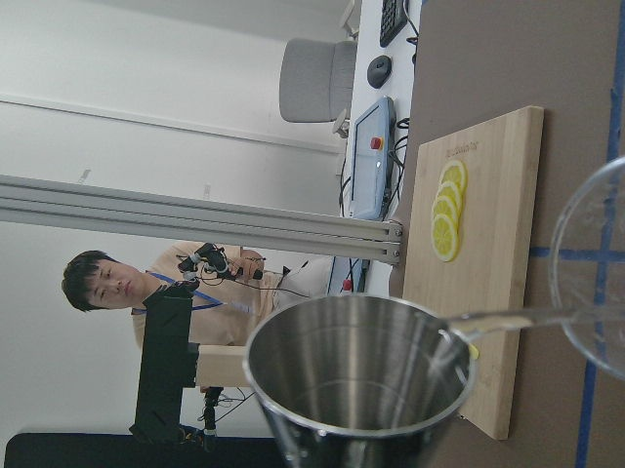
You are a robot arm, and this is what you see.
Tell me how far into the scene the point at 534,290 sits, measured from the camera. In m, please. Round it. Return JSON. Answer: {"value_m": 0.43}
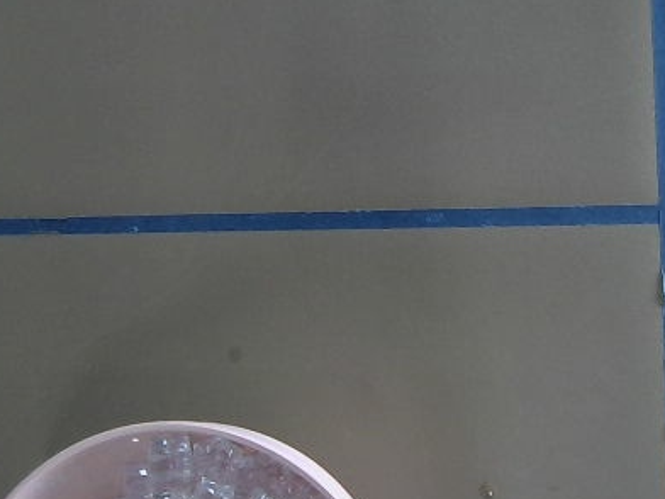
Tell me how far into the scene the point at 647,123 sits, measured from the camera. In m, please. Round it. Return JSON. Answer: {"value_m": 0.40}
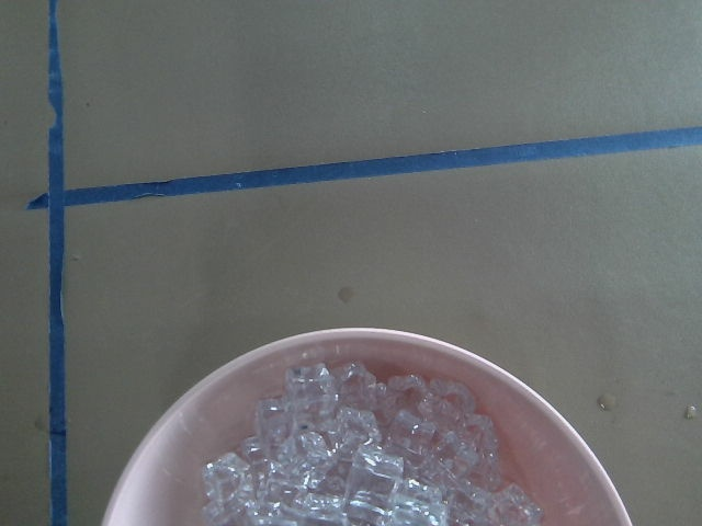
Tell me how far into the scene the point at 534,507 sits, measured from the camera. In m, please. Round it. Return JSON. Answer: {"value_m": 0.24}
